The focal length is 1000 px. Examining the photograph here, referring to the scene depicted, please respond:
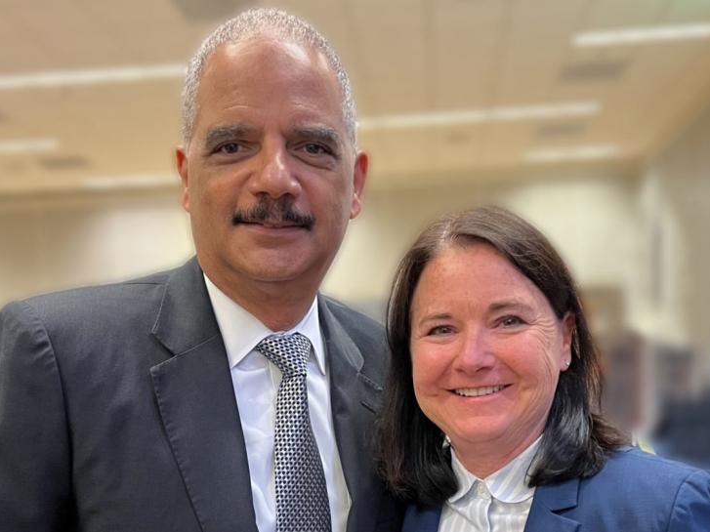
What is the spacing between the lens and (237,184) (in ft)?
4.89

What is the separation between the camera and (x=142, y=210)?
40.1 ft

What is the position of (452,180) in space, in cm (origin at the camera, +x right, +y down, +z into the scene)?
(114, -101, 1175)

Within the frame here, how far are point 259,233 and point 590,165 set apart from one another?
1061 cm

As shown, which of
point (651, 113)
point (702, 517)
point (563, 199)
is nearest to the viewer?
point (702, 517)

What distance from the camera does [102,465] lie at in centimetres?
139

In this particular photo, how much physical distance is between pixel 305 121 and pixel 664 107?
8.66m

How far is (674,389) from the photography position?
961 cm

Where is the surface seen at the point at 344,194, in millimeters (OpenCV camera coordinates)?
(-17, -112, 1569)

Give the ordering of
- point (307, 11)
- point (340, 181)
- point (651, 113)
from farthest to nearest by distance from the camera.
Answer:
point (651, 113), point (307, 11), point (340, 181)

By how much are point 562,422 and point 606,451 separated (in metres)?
0.08

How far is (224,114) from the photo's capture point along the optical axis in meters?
1.48

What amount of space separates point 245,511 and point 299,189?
0.47 metres

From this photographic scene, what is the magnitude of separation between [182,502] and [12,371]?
30 centimetres

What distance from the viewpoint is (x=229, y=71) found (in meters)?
1.49

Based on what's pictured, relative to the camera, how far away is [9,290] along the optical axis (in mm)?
12042

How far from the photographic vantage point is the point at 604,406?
1.54m

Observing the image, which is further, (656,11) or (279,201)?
(656,11)

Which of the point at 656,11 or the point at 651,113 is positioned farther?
the point at 651,113

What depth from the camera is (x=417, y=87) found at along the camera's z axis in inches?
323

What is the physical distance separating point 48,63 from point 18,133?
2288 millimetres

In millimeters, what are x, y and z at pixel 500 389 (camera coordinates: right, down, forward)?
(202, 172, 1393)

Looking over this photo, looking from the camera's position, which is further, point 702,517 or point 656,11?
point 656,11
